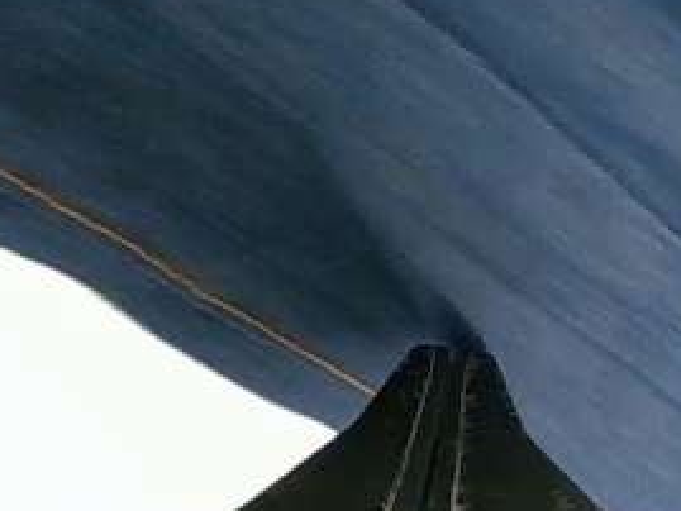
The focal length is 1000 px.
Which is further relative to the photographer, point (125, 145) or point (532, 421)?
point (532, 421)

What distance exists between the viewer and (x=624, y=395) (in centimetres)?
15.9

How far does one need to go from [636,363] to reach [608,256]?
0.86 inches

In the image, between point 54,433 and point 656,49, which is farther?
point 54,433

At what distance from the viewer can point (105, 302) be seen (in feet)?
0.498

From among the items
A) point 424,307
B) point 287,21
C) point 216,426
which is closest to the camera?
point 287,21

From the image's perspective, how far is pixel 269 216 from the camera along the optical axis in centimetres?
14.0

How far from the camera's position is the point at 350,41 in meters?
0.125

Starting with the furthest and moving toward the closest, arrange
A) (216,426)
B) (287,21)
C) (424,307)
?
(216,426) > (424,307) > (287,21)

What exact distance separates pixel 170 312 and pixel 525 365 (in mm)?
55

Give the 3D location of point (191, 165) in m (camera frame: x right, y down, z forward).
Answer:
(-0.019, -0.012, 0.135)

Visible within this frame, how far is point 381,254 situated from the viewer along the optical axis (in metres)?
0.143

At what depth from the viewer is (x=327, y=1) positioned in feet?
0.404

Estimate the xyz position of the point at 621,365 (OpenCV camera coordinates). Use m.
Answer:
(0.045, 0.018, 0.156)

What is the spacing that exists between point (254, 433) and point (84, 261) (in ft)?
0.149

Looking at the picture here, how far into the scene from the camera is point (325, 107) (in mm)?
129

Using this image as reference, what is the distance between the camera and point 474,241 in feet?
0.464

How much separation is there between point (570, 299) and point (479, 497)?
6.6cm

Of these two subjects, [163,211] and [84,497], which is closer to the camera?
[163,211]

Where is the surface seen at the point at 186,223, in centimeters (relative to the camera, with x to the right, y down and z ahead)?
(-2.1, -0.4, 14.1)

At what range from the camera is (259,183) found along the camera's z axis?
0.448 feet
